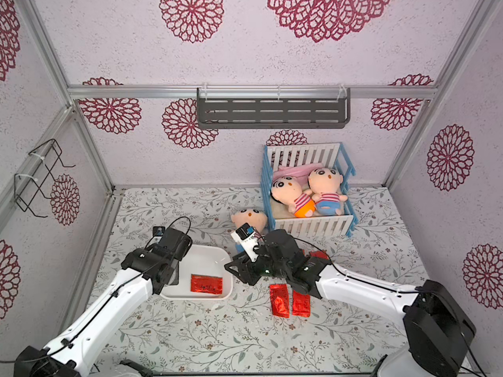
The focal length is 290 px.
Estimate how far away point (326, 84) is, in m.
0.96
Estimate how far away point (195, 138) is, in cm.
111.5
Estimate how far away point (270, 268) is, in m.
0.72
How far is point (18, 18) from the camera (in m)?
0.76
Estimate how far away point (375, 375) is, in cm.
66.1
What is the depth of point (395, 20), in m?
0.82
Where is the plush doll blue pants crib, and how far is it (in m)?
(326, 182), 1.027 m
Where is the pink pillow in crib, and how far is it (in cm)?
(300, 172), 113.6 cm
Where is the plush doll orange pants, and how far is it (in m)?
(286, 190), 1.045 m
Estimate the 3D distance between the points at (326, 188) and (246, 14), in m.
0.58
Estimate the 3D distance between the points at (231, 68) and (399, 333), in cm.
94.4
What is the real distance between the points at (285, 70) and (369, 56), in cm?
25.3
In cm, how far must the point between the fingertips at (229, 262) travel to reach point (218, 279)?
15.4
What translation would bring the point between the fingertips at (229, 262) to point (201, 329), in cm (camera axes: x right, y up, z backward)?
-8.3, -20.6, -5.0
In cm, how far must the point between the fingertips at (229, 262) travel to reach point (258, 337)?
23.9
